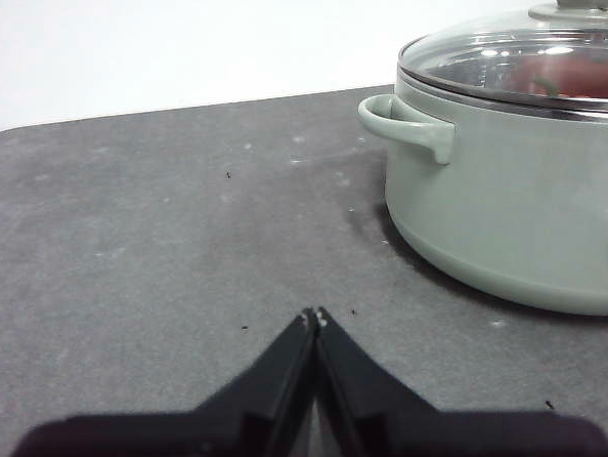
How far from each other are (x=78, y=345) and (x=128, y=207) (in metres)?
0.190

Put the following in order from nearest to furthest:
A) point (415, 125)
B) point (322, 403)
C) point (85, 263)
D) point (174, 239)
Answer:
point (322, 403), point (415, 125), point (85, 263), point (174, 239)

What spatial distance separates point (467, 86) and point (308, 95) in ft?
1.761

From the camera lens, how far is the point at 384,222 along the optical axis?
40.9cm

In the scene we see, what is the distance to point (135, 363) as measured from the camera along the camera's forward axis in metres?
0.287

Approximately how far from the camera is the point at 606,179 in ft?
0.741

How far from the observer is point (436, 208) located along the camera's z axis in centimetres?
29.4

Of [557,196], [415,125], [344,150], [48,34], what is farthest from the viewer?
[48,34]

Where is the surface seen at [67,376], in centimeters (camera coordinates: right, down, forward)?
(-14.1, 8.8, 28.2)

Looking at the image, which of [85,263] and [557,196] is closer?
[557,196]

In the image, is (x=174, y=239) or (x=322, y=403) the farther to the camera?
(x=174, y=239)

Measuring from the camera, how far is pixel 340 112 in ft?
2.245

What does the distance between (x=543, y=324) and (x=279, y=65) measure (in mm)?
596

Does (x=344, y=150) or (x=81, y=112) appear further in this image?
(x=81, y=112)

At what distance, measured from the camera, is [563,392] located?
0.815 feet

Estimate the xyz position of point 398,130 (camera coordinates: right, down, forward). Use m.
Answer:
(0.054, -0.056, 0.266)

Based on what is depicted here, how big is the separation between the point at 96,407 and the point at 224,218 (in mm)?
206

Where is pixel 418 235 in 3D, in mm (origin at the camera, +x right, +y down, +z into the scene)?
(79, 5, 320)

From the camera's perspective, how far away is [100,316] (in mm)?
326

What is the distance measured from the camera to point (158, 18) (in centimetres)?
68.0

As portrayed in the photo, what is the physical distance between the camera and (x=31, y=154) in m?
0.607

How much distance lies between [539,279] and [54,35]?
0.690m

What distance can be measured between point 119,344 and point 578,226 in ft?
0.916
